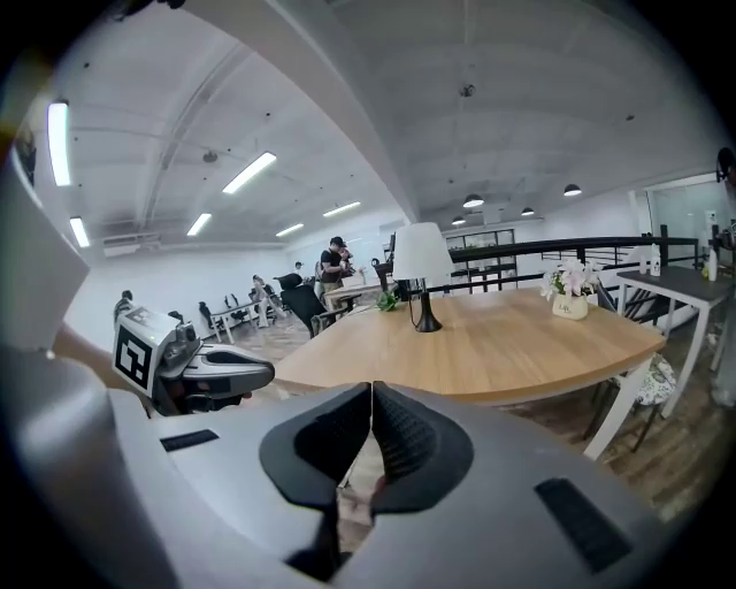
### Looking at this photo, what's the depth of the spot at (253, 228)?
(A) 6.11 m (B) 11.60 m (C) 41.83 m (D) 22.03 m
(A) 6.11 m

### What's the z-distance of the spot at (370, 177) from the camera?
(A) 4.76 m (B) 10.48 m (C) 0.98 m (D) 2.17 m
(A) 4.76 m

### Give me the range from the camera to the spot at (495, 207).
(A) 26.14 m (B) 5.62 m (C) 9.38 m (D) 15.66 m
(B) 5.62 m

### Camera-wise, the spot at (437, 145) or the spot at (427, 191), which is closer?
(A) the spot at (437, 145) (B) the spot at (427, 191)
(A) the spot at (437, 145)

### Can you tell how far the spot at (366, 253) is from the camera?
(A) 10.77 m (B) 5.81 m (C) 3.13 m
(B) 5.81 m

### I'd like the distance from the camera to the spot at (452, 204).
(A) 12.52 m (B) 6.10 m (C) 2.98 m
(B) 6.10 m

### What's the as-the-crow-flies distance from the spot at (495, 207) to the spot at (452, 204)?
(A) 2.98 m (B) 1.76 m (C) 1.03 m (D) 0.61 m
(B) 1.76 m

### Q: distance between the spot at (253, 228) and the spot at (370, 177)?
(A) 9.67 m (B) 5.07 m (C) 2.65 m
(B) 5.07 m

